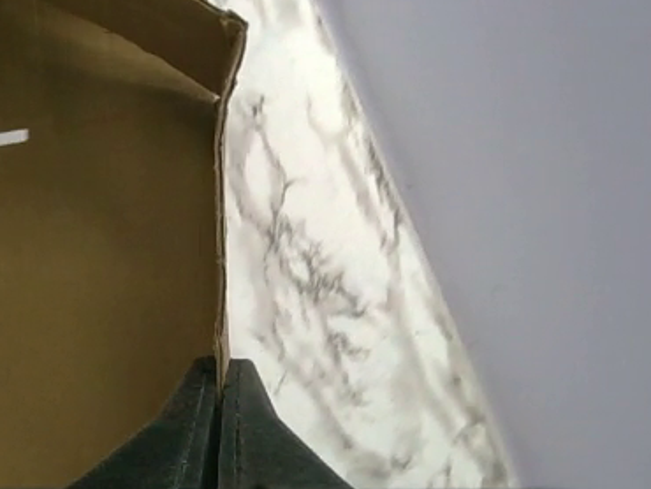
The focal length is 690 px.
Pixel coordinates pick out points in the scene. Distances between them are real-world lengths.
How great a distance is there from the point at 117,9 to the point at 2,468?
136 mm

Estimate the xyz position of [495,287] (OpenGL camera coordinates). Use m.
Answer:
(0.116, -0.030, -0.490)

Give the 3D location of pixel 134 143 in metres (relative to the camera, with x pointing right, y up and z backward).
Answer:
(-0.055, 0.029, -0.195)

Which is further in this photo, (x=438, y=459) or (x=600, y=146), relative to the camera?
(x=438, y=459)

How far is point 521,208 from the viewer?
455mm

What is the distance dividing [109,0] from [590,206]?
0.326 meters

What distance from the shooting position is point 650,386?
44.7cm

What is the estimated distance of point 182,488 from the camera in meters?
0.076

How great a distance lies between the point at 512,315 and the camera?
0.490 metres

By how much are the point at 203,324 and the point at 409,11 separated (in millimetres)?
325

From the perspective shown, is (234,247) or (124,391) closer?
(124,391)

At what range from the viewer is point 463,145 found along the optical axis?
18.21 inches

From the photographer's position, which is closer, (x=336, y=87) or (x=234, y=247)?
(x=234, y=247)

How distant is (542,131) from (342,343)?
17.4 centimetres

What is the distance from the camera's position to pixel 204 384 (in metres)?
0.122

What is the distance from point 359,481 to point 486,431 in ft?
0.451

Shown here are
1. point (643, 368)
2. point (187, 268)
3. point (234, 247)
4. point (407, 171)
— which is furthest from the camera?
point (407, 171)

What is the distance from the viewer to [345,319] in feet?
1.427

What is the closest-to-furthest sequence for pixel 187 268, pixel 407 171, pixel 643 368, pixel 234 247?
pixel 187 268
pixel 234 247
pixel 643 368
pixel 407 171

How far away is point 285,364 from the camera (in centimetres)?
39.5

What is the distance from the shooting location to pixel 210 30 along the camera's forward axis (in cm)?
17.2

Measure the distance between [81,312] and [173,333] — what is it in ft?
0.099

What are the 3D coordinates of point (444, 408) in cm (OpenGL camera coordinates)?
(8.2, -11.5, -48.5)
